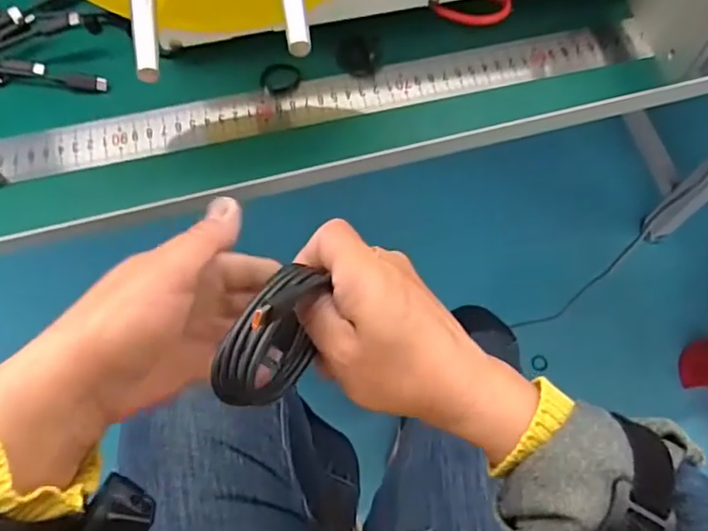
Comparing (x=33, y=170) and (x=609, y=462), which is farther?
(x=33, y=170)

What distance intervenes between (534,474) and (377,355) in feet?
0.274

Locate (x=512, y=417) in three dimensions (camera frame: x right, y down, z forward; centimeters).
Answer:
(6.9, 6.6, 24.7)

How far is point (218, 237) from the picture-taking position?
25.6 cm

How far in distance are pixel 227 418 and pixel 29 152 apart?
0.246 m

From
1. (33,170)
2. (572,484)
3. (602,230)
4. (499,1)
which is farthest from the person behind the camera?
(602,230)

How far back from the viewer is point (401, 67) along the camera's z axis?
40.8cm

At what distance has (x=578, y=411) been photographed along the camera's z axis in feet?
0.839

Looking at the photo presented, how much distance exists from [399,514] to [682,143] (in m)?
0.905

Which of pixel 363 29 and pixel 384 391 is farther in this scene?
pixel 363 29

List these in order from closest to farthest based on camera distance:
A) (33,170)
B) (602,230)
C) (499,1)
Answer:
(33,170), (499,1), (602,230)

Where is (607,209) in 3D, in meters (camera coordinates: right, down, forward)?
(0.535, -0.118, 1.197)

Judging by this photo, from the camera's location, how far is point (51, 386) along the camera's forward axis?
223 mm

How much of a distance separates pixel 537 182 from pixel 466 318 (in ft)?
2.396

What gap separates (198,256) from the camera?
0.818 ft

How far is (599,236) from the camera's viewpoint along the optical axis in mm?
1214

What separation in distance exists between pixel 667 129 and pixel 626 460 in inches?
39.59

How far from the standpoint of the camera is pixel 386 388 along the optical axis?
0.818ft

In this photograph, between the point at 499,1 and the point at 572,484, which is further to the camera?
the point at 499,1

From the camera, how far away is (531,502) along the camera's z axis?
0.243 metres

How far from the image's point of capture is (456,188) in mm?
1275

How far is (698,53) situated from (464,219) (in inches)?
38.02

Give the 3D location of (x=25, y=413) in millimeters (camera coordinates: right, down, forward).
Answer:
(-127, 57, 221)
